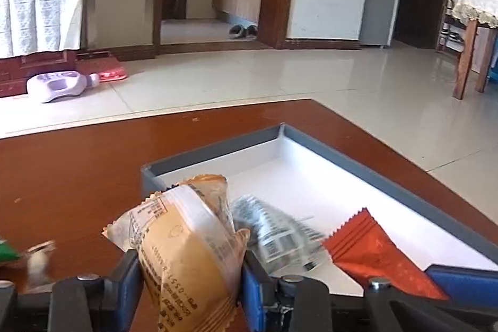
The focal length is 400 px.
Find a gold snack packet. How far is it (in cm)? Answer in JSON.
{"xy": [184, 237], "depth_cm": 11.9}
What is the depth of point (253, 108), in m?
0.558
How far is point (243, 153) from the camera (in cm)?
39.0
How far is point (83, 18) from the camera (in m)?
2.048
